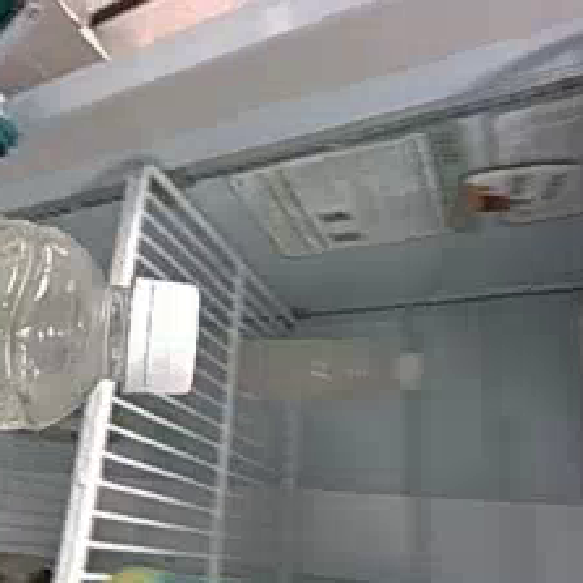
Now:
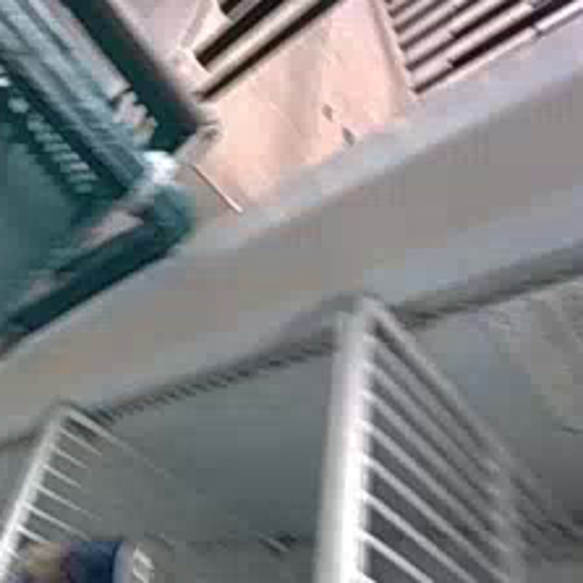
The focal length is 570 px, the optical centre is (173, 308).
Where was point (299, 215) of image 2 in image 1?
[101, 102]
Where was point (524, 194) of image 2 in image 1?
[246, 107]
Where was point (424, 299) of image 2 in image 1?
[188, 167]
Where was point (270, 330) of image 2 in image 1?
[83, 180]
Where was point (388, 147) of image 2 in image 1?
[162, 61]
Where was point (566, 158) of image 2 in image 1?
[268, 89]
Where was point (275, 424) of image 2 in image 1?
[91, 248]
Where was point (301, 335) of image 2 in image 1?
[107, 185]
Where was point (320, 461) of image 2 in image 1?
hidden
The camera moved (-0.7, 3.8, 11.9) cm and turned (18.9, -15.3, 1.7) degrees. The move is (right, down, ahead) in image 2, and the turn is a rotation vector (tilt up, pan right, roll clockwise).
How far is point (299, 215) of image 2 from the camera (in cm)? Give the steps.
Match in image 1: (101, 102)
Lens distortion: small
Corrected for the turn = (101, 102) rotated by (-18.9, 15.3, -1.7) degrees = (252, 299)
Disparity in y = 299 - 215 = 84 px
Pixels from centre = 299 - 308 = -9 px
Depth = (focal length × move down - pixels from centre × move ahead) / disparity = (570 × 3.8 - (-9) × 11.9) / 84 = (2166 - (-107.1)) / 84 = 2273.1 / 84 = 27.1 cm
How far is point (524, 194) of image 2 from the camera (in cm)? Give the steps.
Match in image 1: (246, 107)
Lens distortion: small
Corrected for the turn = (246, 107) rotated by (-18.9, 15.3, -1.7) degrees = (398, 293)
Disparity in x = 398 - 524 = -126 px
Pixels from centre = 398 - 173 = 225 px
Depth = (focal length × move right - pixels from centre × move ahead) / disparity = (570 × (-0.7) - 225 × 11.9) / (-126) = (-399 - 2677.5) / (-126) = -3076.5 / (-126) = 24.4 cm
